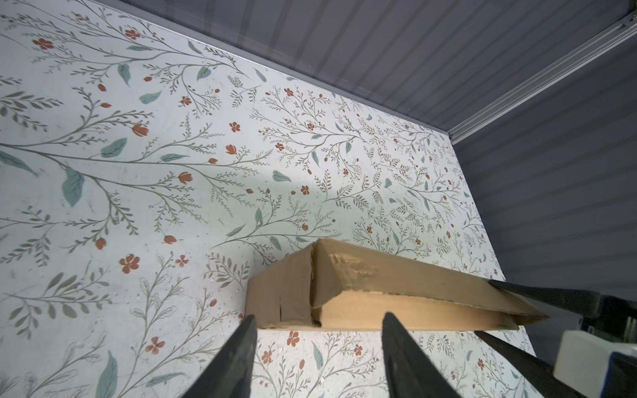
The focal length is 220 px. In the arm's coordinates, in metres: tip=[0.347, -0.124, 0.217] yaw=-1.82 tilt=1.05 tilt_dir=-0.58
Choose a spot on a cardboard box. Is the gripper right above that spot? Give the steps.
Cardboard box: at (334, 286)
Where the gripper would land: (227, 329)
Gap right in the image ≈ 0.023 m
Gap up in the image ≈ 0.020 m
Image right, in the arm's axes = (cos(yaw), sin(yaw)) = (cos(-1.82), sin(-1.82)) = (-0.247, -0.969)
Image up, in the arm's axes = (-sin(yaw), cos(yaw)) = (0.969, -0.247)
Move = gap right * image right + gap up * image up = 0.023 * (-0.247, -0.969) + 0.020 * (0.969, -0.247) = (0.014, -0.027) m
Target = tip + move = (0.347, -0.124) + (0.014, -0.027) = (0.361, -0.151) m
Length of the move = sqrt(0.014^2 + (-0.027)^2) = 0.030 m
Lined up (within 0.02 m)? 0.030 >= 0.02, so no
